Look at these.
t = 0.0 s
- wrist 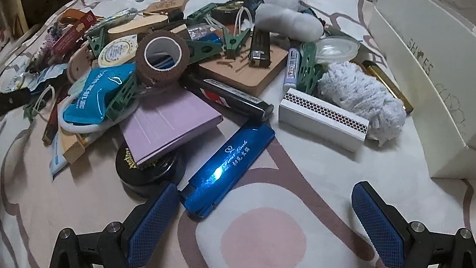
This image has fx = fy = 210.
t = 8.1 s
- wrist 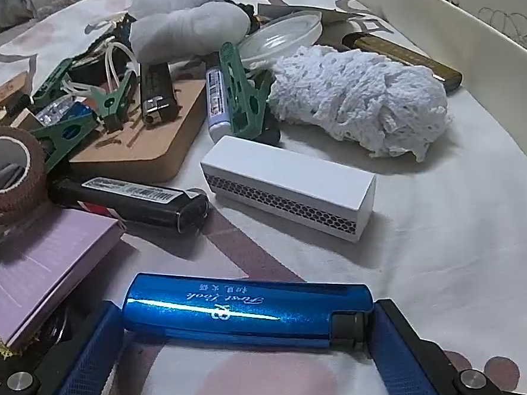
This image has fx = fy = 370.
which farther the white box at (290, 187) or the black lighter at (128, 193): the black lighter
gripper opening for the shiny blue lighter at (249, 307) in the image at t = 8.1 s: 2.0 cm
